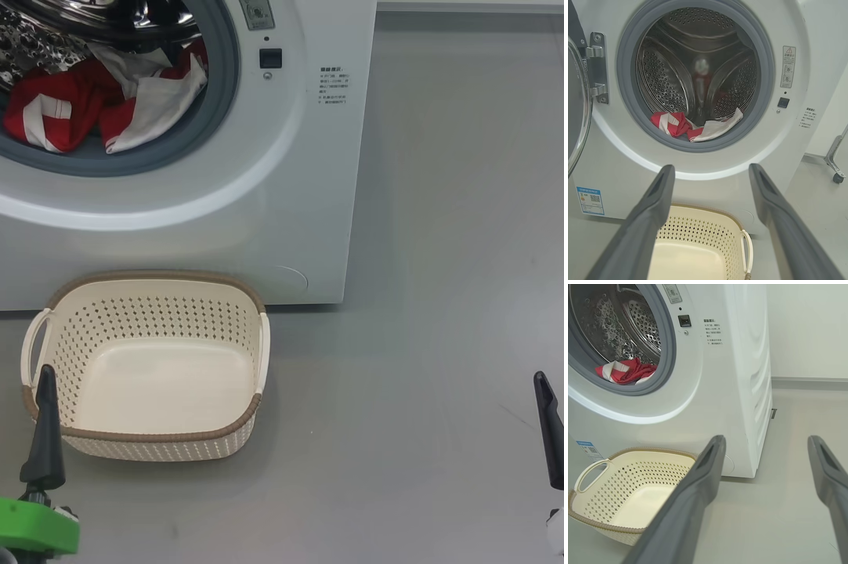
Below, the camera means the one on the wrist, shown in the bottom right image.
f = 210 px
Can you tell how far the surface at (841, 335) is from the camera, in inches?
32.0
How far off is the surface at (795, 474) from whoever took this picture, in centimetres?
62.9
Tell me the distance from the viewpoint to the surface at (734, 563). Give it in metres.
0.463
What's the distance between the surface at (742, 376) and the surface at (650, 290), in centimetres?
21.9
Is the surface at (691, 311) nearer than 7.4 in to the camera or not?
No.
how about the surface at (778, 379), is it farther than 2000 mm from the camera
No.
